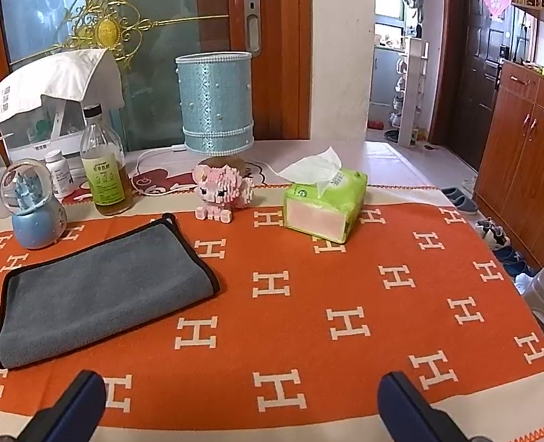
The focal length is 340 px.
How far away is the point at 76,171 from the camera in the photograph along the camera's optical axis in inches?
26.25

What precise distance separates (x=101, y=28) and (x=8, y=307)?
2.257ft

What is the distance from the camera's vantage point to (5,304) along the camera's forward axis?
0.348 metres

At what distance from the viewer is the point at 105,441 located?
0.780ft

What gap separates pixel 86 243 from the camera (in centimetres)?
49.5

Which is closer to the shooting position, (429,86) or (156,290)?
(156,290)

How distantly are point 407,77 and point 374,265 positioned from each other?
2880 mm

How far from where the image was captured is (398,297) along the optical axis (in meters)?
0.407

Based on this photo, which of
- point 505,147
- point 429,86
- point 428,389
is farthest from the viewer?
point 429,86

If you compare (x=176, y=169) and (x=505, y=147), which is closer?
(x=176, y=169)

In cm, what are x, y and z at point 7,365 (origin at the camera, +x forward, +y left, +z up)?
(27.3, 30.5, -15.5)

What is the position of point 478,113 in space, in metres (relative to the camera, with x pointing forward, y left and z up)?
(2.538, -1.865, 1.047)

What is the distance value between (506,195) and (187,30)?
1.985 meters

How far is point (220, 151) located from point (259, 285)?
0.932ft

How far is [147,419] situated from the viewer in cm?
26.3

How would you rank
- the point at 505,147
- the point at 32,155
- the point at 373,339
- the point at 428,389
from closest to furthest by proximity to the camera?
the point at 428,389, the point at 373,339, the point at 32,155, the point at 505,147

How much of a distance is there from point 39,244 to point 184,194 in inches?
11.04

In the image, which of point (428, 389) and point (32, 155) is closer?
point (428, 389)

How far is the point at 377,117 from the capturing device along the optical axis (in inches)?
130.49

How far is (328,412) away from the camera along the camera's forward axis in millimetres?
280

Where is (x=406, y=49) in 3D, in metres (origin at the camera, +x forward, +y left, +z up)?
(2.616, -1.227, 1.593)

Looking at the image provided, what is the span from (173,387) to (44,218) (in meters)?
0.369

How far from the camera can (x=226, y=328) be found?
1.192ft
